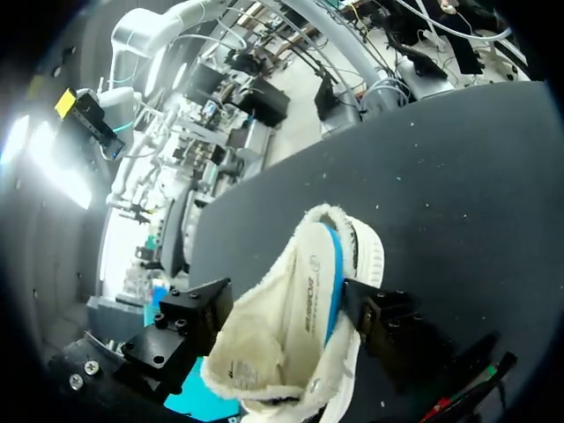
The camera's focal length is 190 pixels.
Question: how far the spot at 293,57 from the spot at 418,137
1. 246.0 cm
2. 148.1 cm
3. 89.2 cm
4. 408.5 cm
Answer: 4.

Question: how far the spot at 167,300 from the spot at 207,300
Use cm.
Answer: 1.9 cm

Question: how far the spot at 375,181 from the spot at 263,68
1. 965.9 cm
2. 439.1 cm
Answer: 2.

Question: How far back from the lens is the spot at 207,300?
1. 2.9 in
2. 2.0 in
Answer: 1.

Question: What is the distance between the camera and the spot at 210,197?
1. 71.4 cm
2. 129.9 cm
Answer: 2.

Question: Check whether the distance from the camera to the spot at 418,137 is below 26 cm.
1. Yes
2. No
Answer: 1.

